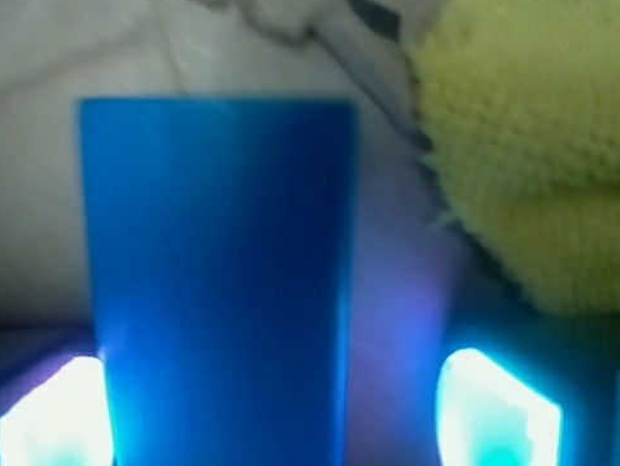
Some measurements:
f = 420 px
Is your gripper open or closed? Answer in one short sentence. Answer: My gripper looks open, with its two bright fingertips apart.
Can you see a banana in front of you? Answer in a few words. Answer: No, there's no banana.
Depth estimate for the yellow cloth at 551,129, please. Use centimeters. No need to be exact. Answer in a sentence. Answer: The distance between the lens and the yellow cloth at 551,129 is 5 centimeters.
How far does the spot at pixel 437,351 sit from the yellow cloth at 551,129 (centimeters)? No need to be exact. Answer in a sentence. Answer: The straight-line distance between the yellow cloth at 551,129 and the spot at pixel 437,351 is 4 centimeters.
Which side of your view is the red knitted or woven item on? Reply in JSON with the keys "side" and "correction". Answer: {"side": "right", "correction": "The textured fabric item is yellow, not red."}
